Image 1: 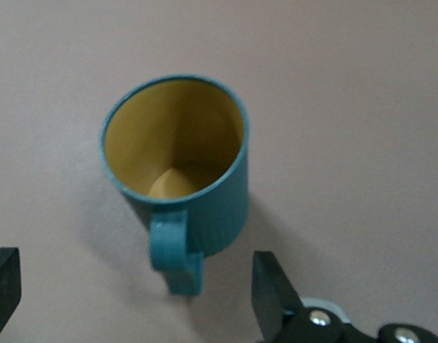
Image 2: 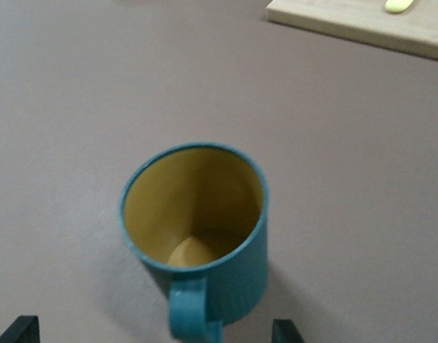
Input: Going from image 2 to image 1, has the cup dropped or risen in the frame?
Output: risen
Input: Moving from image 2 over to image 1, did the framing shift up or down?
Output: down
